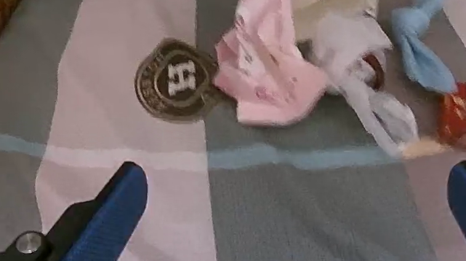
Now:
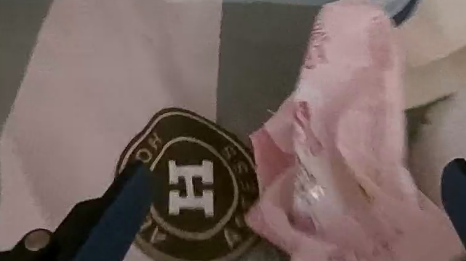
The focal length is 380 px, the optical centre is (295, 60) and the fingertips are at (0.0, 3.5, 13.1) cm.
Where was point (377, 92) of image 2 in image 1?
[277, 9]
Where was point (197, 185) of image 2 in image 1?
[185, 74]
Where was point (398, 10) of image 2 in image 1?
out of view
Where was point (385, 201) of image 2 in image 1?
[285, 63]
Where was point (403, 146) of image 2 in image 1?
[293, 35]
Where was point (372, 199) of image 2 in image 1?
[278, 62]
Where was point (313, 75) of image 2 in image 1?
[244, 3]
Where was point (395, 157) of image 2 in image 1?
[289, 40]
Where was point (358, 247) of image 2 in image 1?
[274, 90]
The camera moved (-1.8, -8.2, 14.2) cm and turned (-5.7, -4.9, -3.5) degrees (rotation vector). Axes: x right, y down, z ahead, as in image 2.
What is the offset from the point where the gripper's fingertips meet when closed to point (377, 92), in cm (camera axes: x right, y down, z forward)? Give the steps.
Match in image 1: (277, 9)
Lens distortion: small
Without the rotation = (277, 9) rotated by (5.7, 4.9, 3.5) degrees = (314, -30)
Parallax in y = -30 - 92 = -122 px
Pixels from centre = -30 - 60 = -90 px
Depth = (focal length * move down - pixels from centre * move ahead) / parallax = (380 * (-8.2) - (-90) * 14.2) / (-122) = (-3116 - (-1278)) / (-122) = -1838 / (-122) = 15.1 cm
Right of the camera = (x - centre x) * depth / focal length = (377 - 295) * 15.1 / 380 = 3.3 cm
Down from the camera = (y - centre y) * depth / focal length = (92 - 60) * 15.1 / 380 = 1.3 cm
From the fingertips = (right, down, depth) - fingertips = (3.3, 1.3, 15.1) - (0.0, 3.5, 13.1) = (3.3, -2.2, 2.0) cm
Would closing now pinch that exact spot? no
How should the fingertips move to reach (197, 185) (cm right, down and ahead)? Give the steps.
Match in image 1: (185, 74)
Lens distortion: noticeable, but triangulation still works here
Without the rotation = (185, 74) rotated by (5.7, 4.9, 3.5) degrees = (220, 31)
Parallax in y = 31 - 185 = -154 px
Pixels from centre = 31 - 60 = -29 px
Depth = (focal length * move down - pixels from centre * move ahead) / parallax = (380 * (-8.2) - (-29) * 14.2) / (-154) = (-3116 - (-411.8)) / (-154) = -2704.2 / (-154) = 17.6 cm
Right of the camera ≈ -4.8 cm
Down from the camera ≈ 6.2 cm
From the fingertips = (right, down, depth) - fingertips = (-4.8, 6.2, 17.6) - (0.0, 3.5, 13.1) = (-4.8, 2.7, 4.5) cm
Would closing now pinch that exact spot? no
